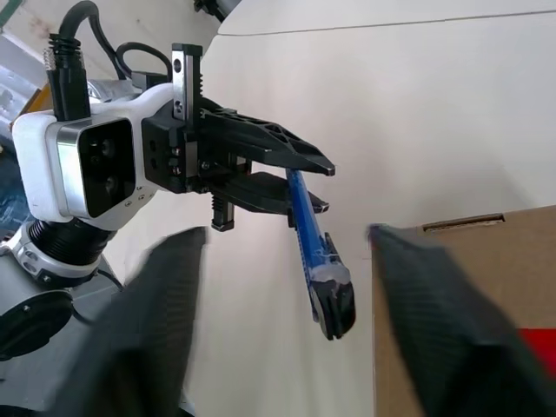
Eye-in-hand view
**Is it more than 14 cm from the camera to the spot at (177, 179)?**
Yes.

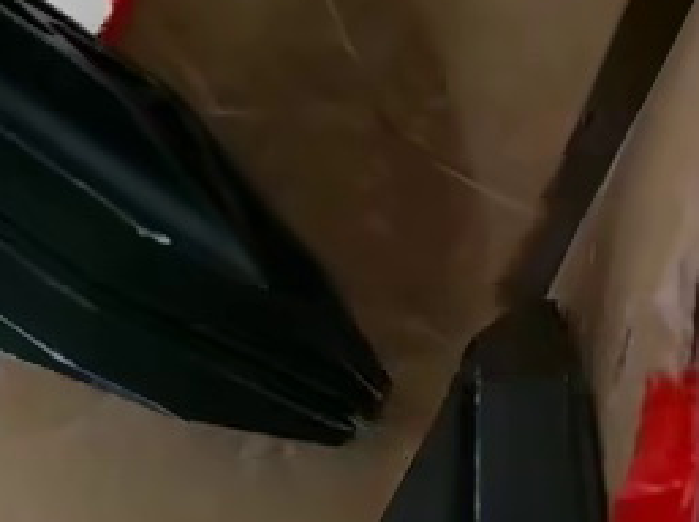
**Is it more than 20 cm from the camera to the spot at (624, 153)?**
No.

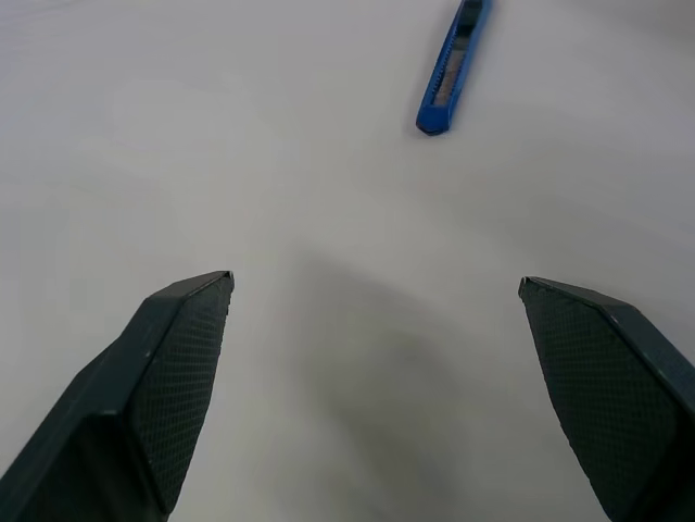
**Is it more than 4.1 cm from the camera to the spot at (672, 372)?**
Yes.

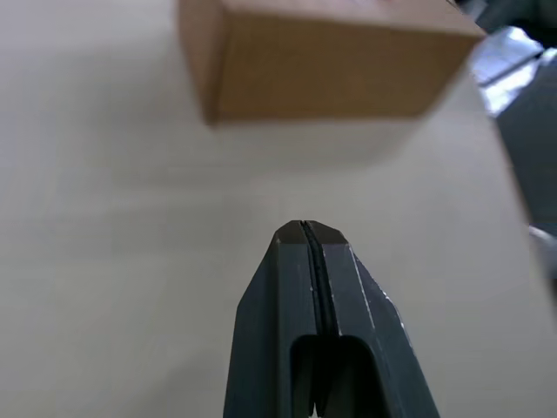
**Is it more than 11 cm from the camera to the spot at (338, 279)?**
No.

